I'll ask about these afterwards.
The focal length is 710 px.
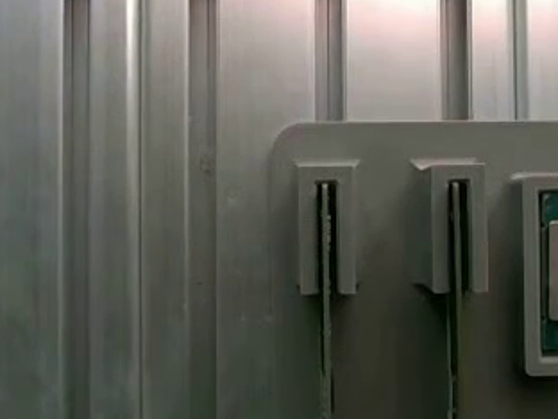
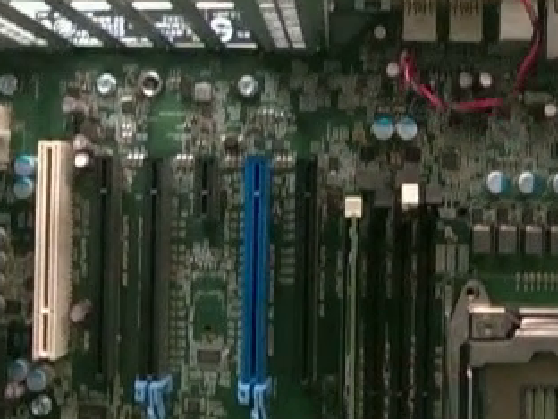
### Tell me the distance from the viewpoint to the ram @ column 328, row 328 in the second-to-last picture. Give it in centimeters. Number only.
18.7

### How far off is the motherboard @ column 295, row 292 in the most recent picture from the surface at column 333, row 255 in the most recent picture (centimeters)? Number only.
2.2

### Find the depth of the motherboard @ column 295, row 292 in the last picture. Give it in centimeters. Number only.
28.9

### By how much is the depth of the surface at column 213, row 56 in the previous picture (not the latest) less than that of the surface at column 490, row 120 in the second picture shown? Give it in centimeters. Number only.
5.9

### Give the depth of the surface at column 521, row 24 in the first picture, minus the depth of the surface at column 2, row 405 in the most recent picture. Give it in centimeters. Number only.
-7.7

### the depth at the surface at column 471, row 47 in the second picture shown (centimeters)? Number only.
28.3

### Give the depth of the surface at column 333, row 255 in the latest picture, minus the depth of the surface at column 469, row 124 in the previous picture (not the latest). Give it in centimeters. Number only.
7.8

